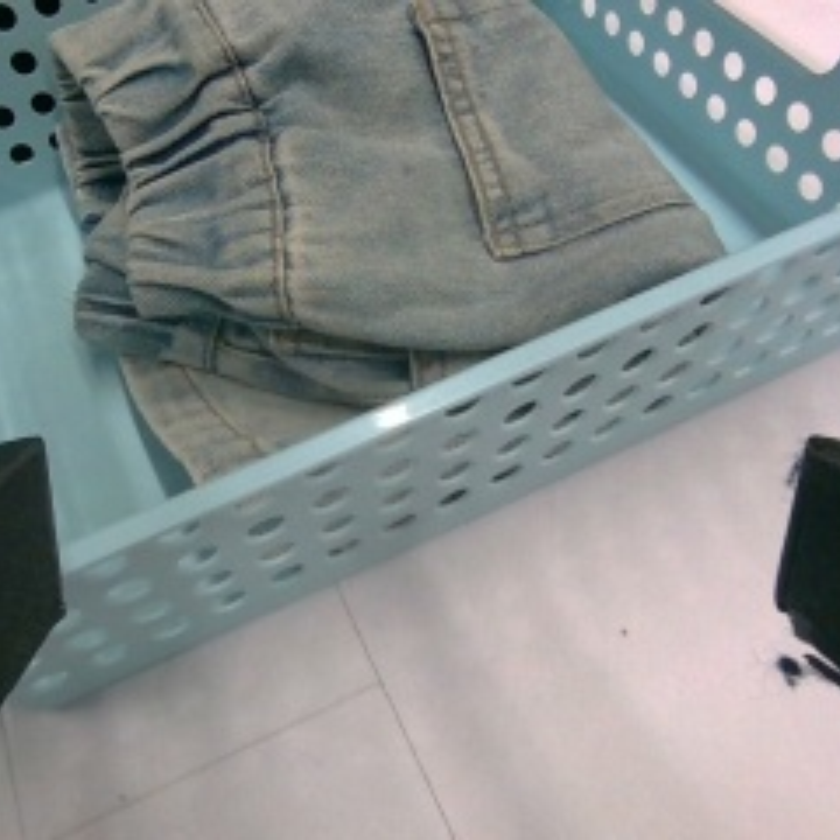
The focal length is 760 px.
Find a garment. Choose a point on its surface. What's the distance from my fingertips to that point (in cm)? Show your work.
Where the fingertips would meet: pixel (404, 477), depth ≈ 11.2 cm
Garment: pixel (376, 194), depth ≈ 20.0 cm
Ahead = object depth - fingertip depth = 20.0 - 11.2 = 8.8 cm
Right of the fingertips ≈ 0.0 cm
Down from the fingertips ≈ -6.8 cm
Straight-line distance = √(ahead² + right² + down²) = √(8.8² + 0.0² + (-6.8)²) = 11.1 cm
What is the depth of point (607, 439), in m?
0.199
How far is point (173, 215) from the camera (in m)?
0.203
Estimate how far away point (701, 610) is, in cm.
18.9
